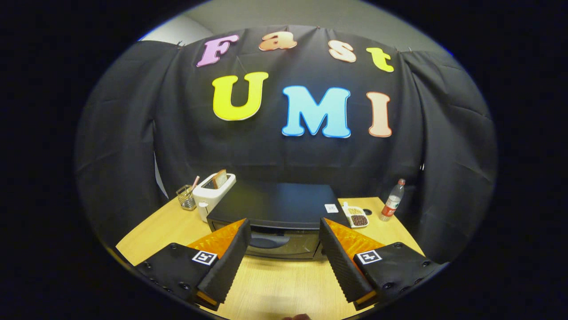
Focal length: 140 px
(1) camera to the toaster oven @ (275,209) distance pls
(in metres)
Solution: Around 0.33 metres.
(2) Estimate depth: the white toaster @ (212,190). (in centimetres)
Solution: About 42 centimetres.
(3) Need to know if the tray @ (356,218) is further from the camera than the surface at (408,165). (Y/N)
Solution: N
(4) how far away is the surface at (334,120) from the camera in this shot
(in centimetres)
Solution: About 69 centimetres.
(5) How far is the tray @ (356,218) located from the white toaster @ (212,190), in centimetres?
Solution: I get 56 centimetres.
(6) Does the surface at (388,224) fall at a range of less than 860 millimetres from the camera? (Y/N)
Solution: Y
